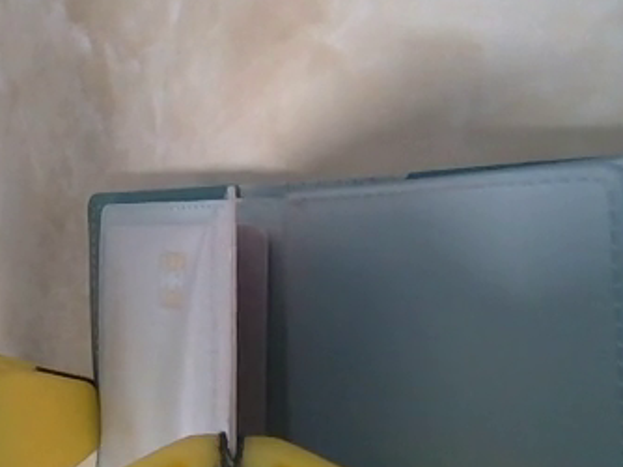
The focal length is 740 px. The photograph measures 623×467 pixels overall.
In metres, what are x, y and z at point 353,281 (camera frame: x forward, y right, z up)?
(0.115, 0.006, -0.007)

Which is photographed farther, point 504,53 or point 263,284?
point 263,284

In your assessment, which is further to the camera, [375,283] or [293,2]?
[293,2]

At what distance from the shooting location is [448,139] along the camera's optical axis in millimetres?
113

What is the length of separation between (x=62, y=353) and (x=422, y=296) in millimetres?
141

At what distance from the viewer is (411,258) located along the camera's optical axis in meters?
0.11

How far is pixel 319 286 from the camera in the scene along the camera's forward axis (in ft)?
0.40

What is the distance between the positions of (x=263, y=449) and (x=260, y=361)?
0.04 metres

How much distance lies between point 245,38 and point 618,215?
8.9 cm

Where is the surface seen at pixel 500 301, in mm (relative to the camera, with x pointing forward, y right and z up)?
(95, 23, -8)

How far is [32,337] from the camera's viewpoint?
8.97 inches

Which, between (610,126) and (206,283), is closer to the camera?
(610,126)

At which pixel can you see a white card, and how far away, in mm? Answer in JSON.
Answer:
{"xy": [165, 342], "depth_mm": 146}

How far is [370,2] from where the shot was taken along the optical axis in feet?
0.41

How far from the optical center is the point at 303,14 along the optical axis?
0.14 meters

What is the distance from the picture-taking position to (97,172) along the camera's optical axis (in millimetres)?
197

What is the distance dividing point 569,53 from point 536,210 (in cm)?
2.3

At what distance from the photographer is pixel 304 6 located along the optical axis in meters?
0.14
